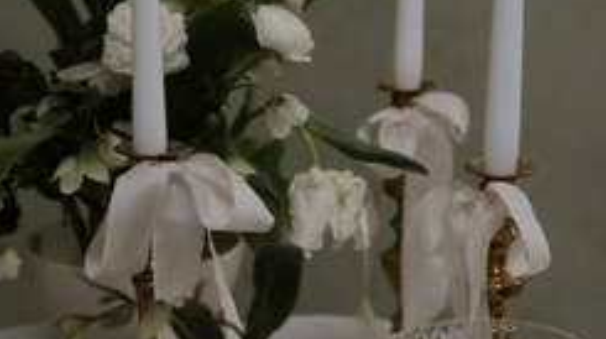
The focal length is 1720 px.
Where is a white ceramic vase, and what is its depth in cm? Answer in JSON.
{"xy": [82, 298], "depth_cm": 116.1}
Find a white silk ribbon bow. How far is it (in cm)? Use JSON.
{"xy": [436, 157], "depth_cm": 112.8}
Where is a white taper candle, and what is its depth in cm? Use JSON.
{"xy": [508, 1], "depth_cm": 97.4}
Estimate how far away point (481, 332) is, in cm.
93.0
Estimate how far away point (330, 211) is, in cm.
103.5
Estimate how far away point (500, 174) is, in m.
0.984
